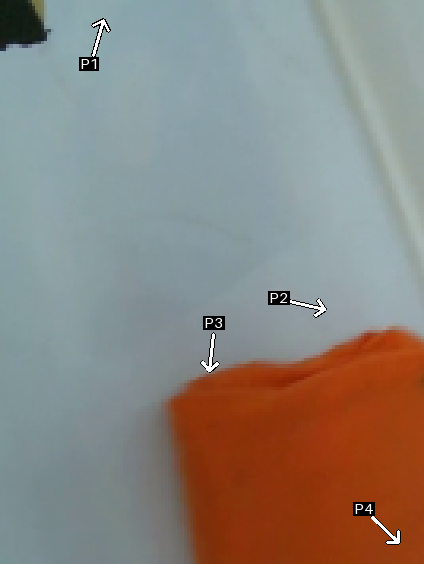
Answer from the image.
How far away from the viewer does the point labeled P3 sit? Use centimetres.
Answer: 28
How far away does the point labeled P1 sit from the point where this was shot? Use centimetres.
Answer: 33
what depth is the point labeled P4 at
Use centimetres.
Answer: 28
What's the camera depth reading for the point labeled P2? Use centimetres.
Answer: 34
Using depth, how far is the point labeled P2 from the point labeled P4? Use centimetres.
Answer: 14
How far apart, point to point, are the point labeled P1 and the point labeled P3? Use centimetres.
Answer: 21
